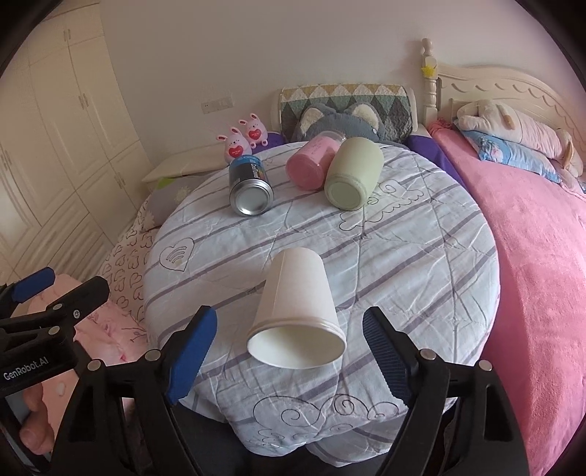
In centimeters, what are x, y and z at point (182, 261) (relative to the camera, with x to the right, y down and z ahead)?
(-14.6, 1.5, 28.9)

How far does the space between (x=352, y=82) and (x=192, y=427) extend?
145.8 centimetres

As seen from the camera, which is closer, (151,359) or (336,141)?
(151,359)

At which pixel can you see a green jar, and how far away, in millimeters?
(353, 172), 269 millimeters

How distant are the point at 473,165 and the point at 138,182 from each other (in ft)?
7.640

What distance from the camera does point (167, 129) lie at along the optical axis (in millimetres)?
1427

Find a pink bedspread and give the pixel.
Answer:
(542, 256)

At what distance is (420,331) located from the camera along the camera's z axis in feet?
0.549

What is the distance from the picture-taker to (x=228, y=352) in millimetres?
192

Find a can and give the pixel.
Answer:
[251, 189]

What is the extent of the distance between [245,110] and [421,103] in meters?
1.052

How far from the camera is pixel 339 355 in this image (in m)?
0.155

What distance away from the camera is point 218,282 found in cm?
25.4

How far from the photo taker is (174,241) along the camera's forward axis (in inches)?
12.83

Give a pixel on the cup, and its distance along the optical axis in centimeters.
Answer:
[299,311], 14.0 centimeters

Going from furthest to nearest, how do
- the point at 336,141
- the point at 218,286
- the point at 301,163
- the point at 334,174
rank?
the point at 336,141, the point at 301,163, the point at 334,174, the point at 218,286

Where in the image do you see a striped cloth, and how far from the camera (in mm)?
(421, 256), 223 mm

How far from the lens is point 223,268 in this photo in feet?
0.879

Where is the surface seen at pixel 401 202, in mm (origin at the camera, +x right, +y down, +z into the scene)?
(164, -70, 294)

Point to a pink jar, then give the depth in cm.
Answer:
(313,163), 31.7 cm

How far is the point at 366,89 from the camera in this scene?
2.779 feet

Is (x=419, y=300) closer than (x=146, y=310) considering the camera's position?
Yes

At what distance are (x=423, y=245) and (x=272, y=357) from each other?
0.207 metres
